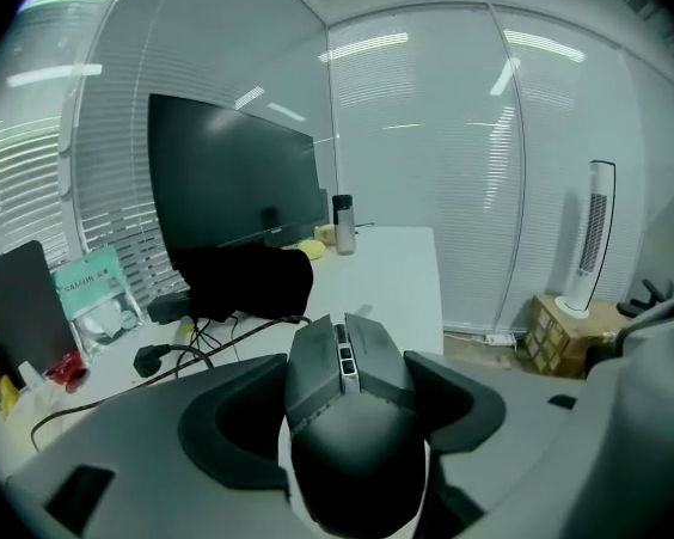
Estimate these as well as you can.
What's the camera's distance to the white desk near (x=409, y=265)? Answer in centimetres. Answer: Its depth is about 46.1 centimetres.
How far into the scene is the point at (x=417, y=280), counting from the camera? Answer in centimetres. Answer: Roughly 38.1 centimetres.
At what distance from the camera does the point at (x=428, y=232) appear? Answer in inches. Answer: Around 33.4 inches.
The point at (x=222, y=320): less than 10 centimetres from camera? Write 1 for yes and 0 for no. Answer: 0
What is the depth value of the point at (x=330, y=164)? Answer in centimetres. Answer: The depth is 107.0 centimetres.
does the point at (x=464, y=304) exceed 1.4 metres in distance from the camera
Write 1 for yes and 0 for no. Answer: 0
